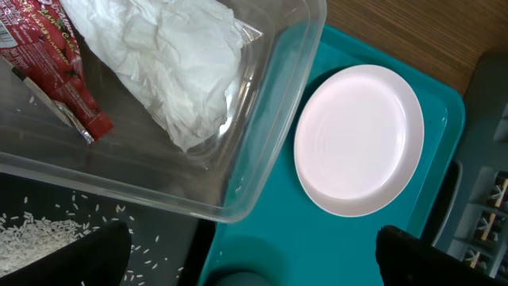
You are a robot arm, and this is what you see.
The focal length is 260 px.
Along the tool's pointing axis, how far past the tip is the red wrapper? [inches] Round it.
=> 5 inches.
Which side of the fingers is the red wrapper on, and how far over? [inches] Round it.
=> Left 6 inches.
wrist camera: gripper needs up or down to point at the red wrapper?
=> Up.
